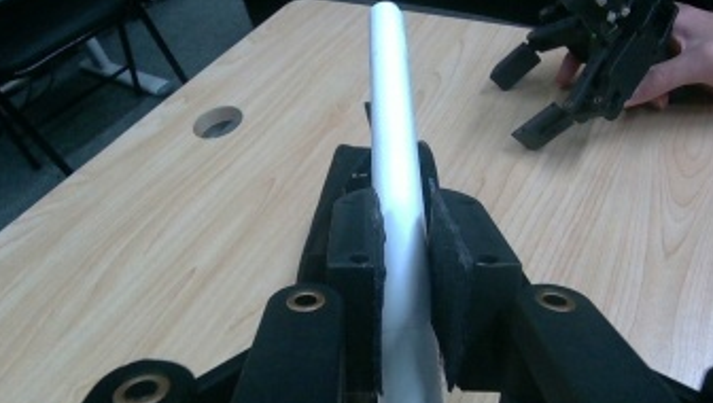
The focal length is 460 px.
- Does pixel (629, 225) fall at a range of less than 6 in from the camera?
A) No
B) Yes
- A) No
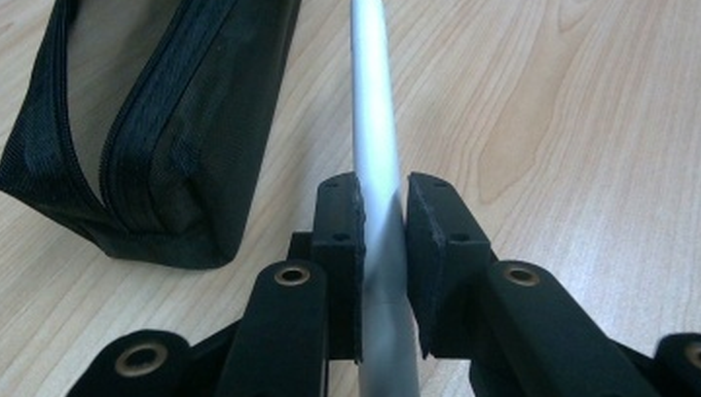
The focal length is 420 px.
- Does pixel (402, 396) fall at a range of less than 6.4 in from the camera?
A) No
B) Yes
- B) Yes
